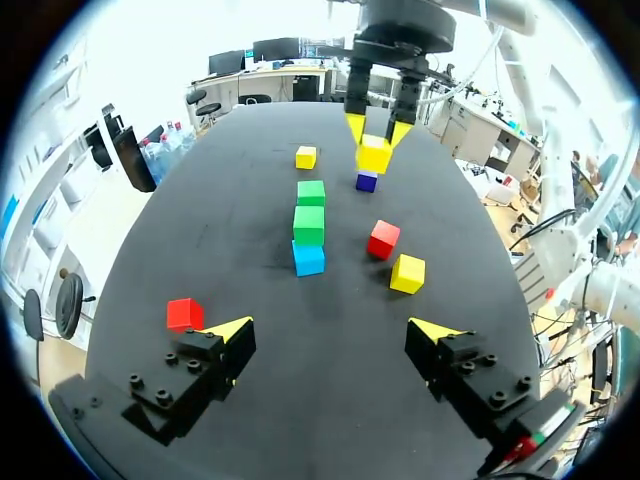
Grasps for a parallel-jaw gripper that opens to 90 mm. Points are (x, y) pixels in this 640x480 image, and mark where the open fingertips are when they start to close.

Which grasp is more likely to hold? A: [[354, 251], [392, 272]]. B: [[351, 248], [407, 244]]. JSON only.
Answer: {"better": "B", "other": "slips"}

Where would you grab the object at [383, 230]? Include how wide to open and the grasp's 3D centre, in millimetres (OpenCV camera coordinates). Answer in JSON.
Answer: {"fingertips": [[362, 235], [399, 252]], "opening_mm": 52, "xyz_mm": [65, -1, 259]}

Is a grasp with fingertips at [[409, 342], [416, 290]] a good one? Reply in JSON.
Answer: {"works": false, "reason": "finger_hits_object"}

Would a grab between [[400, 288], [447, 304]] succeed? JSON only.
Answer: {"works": false, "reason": "finger_hits_object"}

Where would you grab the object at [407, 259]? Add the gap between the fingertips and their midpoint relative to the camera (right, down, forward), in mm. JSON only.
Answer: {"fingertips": [[383, 272], [425, 283]], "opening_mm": 53, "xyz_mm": [87, 39, 232]}

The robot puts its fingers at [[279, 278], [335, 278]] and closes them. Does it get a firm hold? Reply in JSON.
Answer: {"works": false, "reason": "misses"}

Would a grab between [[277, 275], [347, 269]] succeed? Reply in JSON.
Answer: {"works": false, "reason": "misses"}

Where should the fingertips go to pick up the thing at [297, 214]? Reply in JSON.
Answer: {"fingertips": [[283, 243], [333, 243]]}

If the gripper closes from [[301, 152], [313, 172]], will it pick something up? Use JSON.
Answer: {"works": true}

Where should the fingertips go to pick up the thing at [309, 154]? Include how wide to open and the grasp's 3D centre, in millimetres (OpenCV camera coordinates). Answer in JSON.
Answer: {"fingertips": [[293, 160], [320, 163]], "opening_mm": 52, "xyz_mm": [-41, -150, 361]}

